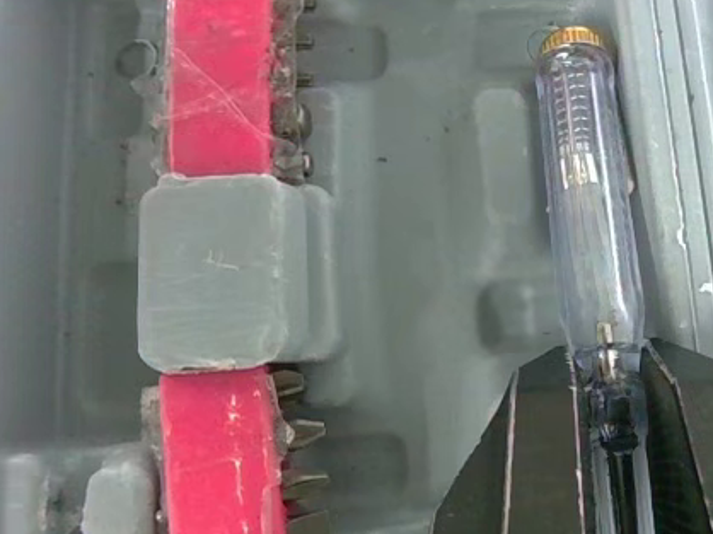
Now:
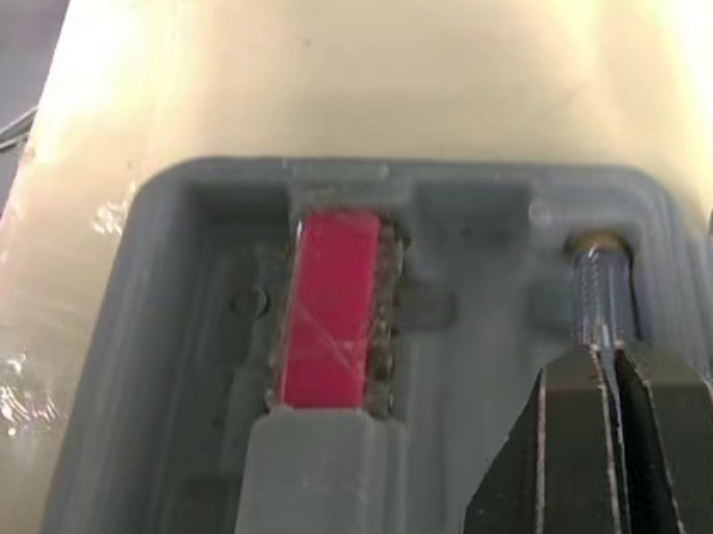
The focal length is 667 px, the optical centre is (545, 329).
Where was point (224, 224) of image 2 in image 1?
out of view
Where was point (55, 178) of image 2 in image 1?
out of view
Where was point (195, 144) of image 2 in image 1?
out of view
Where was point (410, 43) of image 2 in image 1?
out of view
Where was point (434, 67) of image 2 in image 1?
out of view
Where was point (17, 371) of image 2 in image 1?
out of view
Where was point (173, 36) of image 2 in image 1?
out of view
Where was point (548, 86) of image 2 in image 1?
out of view
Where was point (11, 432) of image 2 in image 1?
out of view
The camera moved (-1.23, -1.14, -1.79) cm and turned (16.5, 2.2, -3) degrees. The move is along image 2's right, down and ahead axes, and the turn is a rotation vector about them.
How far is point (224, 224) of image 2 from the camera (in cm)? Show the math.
In image 1: out of view, so can't triangulate
Depth by eye ~ 14.4 cm
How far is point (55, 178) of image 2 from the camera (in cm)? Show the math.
In image 1: out of view, so can't triangulate
Depth by eye ~ 16.0 cm
